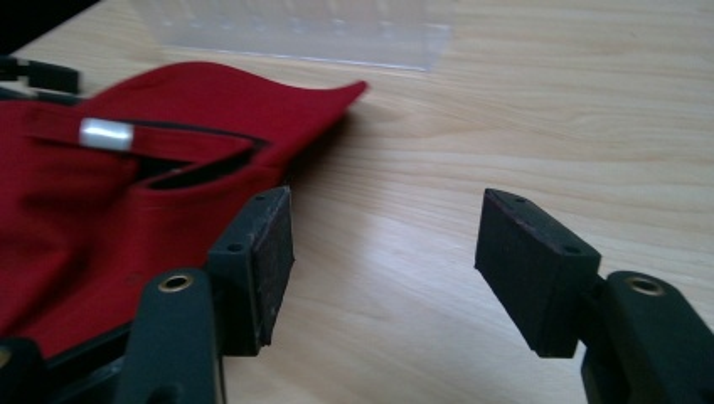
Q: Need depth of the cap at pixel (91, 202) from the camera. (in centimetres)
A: approx. 20.6 cm
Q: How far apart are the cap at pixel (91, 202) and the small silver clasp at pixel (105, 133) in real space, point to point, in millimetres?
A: approx. 40 mm
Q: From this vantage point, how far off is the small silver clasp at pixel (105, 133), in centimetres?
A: approx. 20.2 cm
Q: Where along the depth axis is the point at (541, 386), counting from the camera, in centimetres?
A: approx. 13.9 cm
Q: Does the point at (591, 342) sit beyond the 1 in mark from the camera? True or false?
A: true
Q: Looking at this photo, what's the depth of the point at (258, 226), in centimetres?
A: approx. 8.1 cm
